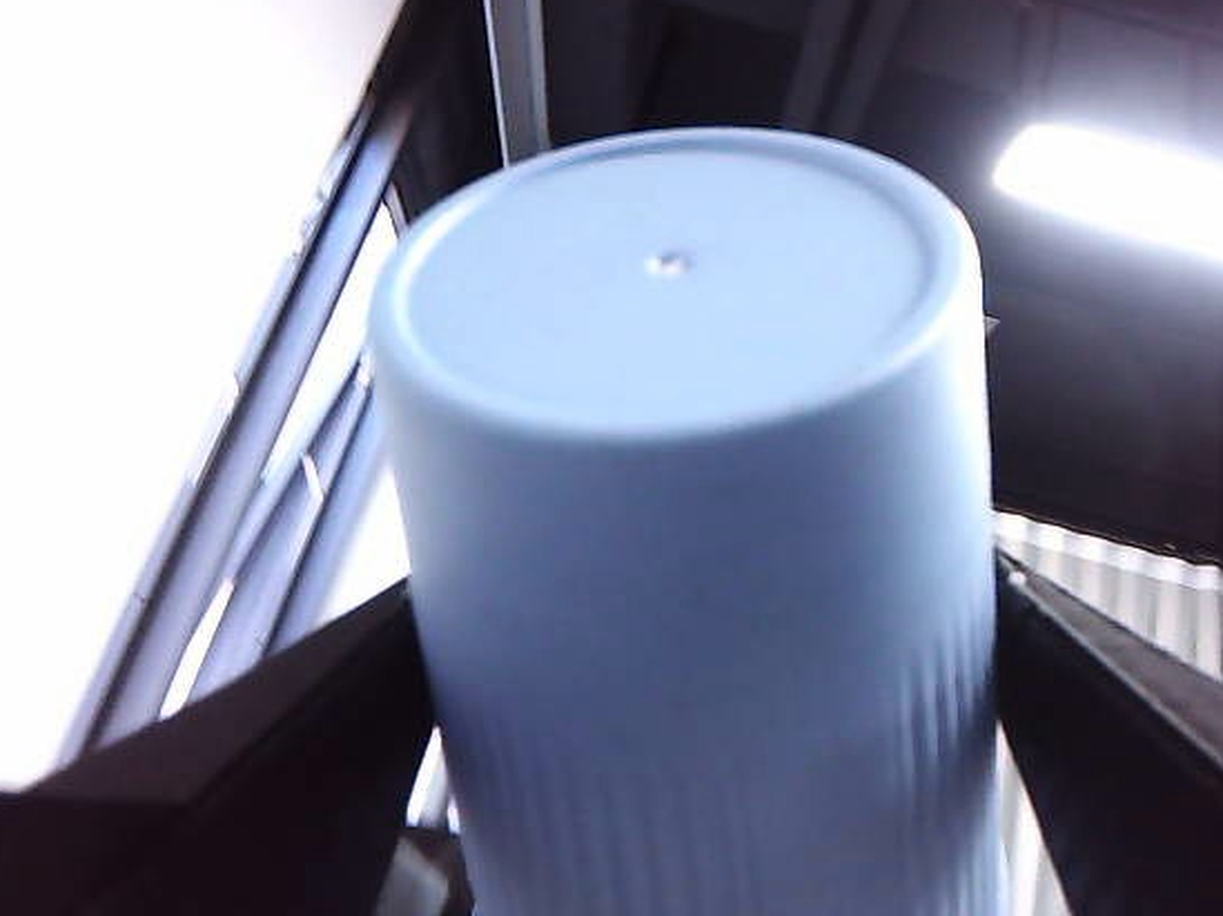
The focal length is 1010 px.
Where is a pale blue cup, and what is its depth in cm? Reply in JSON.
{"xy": [680, 359], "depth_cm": 8.3}
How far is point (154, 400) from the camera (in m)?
1.428
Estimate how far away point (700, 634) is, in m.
0.084
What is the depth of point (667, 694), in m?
0.086
